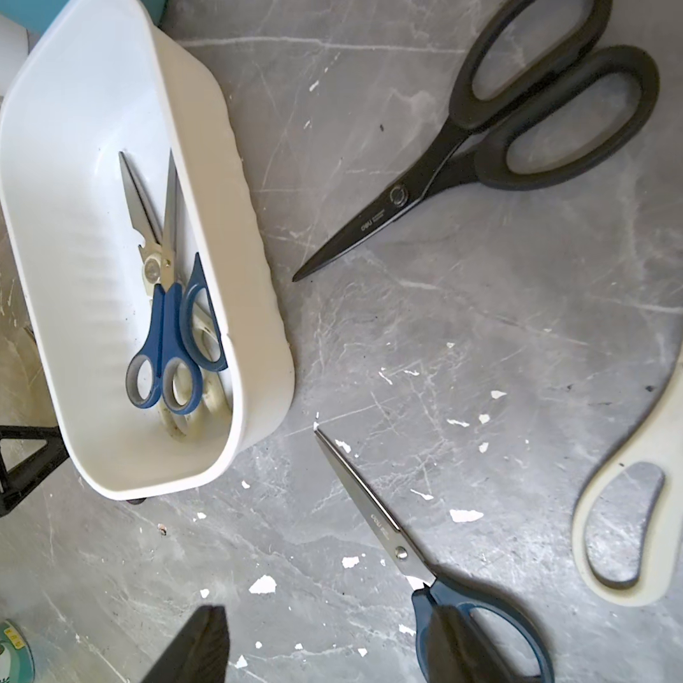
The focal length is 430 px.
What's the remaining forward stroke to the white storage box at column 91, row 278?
I'd say 248mm.
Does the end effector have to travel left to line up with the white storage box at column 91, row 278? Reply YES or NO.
YES
